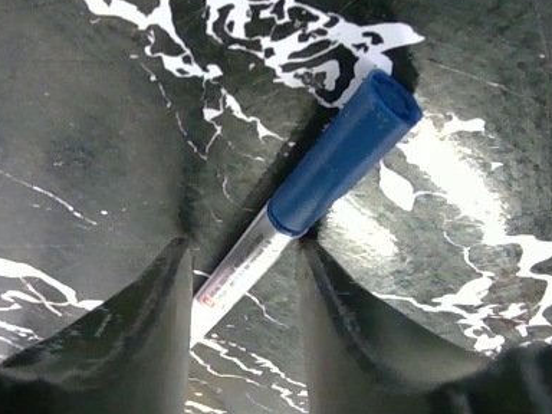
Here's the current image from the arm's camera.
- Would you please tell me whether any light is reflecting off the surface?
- Yes, there is a bright reflection on the right side.
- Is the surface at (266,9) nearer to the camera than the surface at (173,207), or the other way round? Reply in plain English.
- The surface at (266,9) is nearer.
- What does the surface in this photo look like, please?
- It is a dark, marble-patterned surface with white veins.
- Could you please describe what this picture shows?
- A marker with a blue cap and a whitish barrel lies on a dark, white-veined surface, with the gripper's two fingers on either side of its barrel.
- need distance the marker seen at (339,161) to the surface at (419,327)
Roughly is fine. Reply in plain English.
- Straight line: 3 cm.
